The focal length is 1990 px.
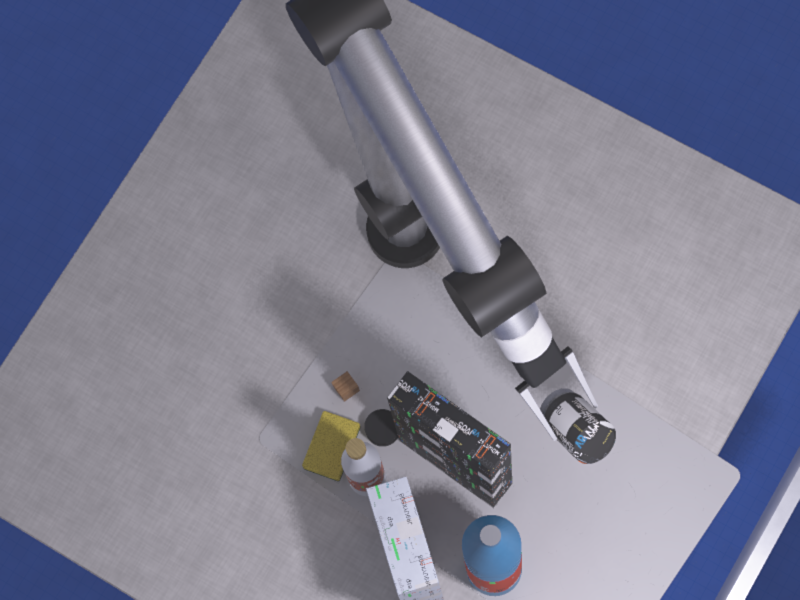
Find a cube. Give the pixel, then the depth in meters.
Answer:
[345,386], 3.217 meters

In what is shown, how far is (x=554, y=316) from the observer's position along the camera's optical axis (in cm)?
326.3

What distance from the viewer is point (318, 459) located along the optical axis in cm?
319.3

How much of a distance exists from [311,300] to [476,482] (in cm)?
45.1

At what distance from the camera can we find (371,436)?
3.20 m

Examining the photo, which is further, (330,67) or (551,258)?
(551,258)

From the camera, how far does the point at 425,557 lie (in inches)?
115.96

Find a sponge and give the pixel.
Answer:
(330,445)

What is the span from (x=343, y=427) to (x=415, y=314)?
22.7cm

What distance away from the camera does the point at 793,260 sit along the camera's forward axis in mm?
3265

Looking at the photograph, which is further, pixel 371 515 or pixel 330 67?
pixel 371 515

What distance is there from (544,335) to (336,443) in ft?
1.84

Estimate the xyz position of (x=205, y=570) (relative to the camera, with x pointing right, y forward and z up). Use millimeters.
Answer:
(-311, 3181, -432)

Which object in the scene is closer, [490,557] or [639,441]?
[490,557]

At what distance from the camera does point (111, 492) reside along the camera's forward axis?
3.23 metres

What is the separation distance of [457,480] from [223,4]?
1445 millimetres

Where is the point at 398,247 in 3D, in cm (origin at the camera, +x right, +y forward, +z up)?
(-0.2, 327.4, 8.6)

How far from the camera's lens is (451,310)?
10.744 ft

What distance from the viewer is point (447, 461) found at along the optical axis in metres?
3.07
